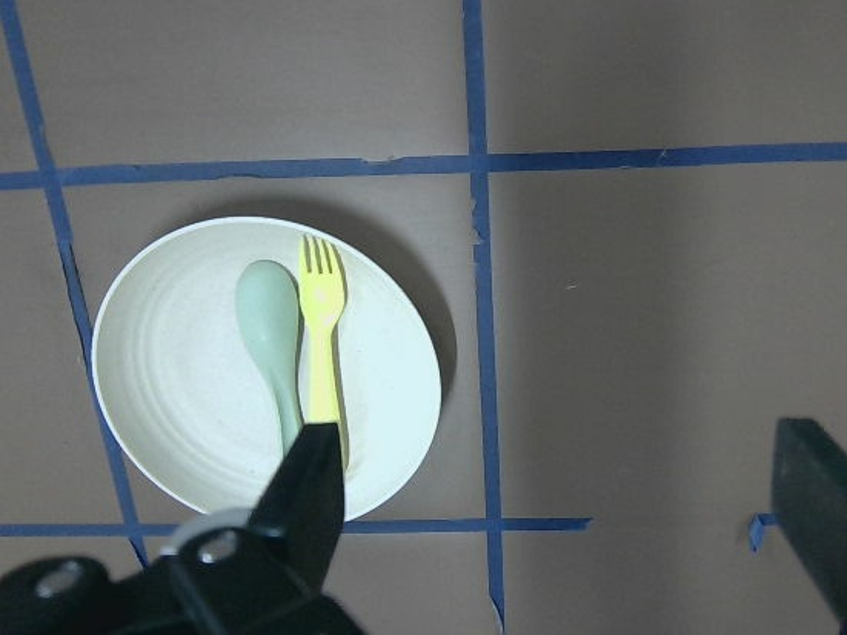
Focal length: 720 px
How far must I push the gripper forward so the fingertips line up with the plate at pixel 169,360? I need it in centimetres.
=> About 26.0 centimetres
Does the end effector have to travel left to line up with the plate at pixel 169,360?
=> Yes
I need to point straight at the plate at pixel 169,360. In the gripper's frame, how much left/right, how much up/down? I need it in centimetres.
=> Left by 21.9 centimetres, down by 7.6 centimetres
